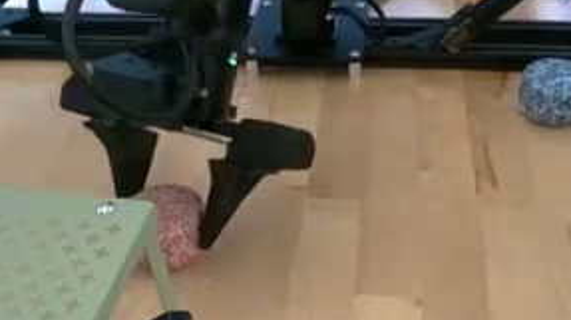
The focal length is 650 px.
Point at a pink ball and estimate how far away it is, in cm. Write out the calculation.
Position in the image: (178, 201)
Edges: (164, 186), (195, 259)
Size in pixels = sqrt((195 - 164)^2 + (259 - 186)^2) = 79 px
Real size: about 6.0 cm
Distance from the camera = focal length * real size / size in pixels = 650 * 6.0 / 79 = 49.4 cm
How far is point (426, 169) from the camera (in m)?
0.56
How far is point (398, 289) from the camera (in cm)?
46.7
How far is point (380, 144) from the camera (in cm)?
58.9
